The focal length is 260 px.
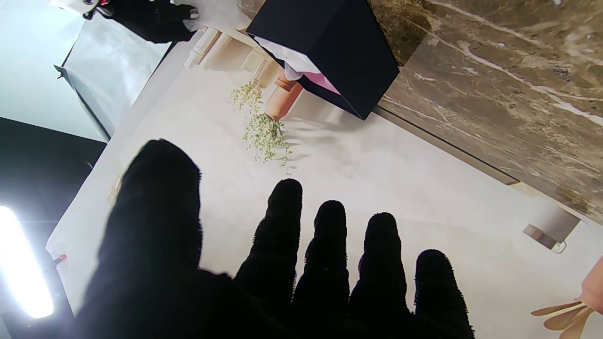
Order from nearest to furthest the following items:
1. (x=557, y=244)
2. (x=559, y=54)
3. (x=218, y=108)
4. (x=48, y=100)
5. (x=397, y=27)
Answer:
(x=559, y=54) → (x=397, y=27) → (x=557, y=244) → (x=218, y=108) → (x=48, y=100)

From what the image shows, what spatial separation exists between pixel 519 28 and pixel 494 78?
6.7 centimetres

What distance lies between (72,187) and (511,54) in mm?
3876

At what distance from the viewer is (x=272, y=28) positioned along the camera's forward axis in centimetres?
27.2

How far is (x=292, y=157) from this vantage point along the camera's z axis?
69.7cm

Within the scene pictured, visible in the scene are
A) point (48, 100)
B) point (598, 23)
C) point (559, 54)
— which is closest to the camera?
point (598, 23)

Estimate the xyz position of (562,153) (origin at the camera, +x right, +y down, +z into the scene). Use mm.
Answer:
(260, -21, 256)

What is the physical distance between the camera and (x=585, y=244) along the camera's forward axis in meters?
0.409

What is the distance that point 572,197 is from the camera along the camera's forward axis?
1.084 ft

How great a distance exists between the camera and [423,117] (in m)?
0.424

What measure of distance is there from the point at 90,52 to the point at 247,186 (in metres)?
2.365

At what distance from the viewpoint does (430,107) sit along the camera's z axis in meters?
0.366

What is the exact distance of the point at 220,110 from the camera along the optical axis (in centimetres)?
85.6

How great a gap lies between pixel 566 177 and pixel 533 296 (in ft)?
0.833

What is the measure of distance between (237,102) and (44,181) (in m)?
3.174

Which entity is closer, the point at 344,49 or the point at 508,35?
the point at 508,35

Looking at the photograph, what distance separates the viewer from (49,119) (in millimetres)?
2585

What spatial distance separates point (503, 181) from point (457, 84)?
1.023ft

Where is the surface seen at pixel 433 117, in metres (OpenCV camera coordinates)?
(0.196, -0.086, 0.392)

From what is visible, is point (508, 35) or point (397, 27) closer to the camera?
point (508, 35)

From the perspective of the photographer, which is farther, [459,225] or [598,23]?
[459,225]

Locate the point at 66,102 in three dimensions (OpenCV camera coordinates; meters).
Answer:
(-2.349, -0.702, 2.497)

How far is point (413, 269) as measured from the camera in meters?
0.514
